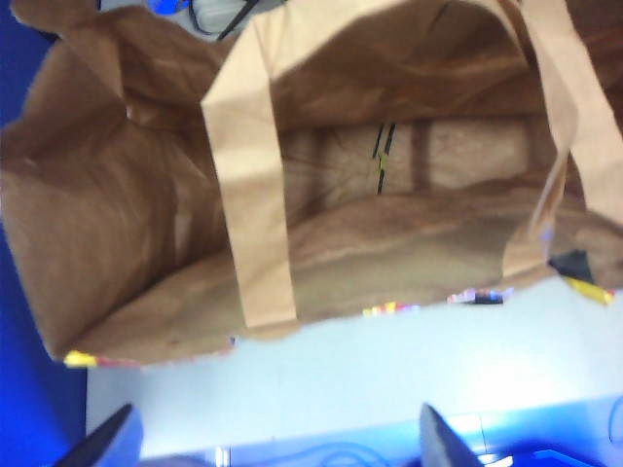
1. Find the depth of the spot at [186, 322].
The spot at [186, 322] sits about 17 centimetres away.
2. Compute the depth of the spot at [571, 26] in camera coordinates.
17 centimetres or so.
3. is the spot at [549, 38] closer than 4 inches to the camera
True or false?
false
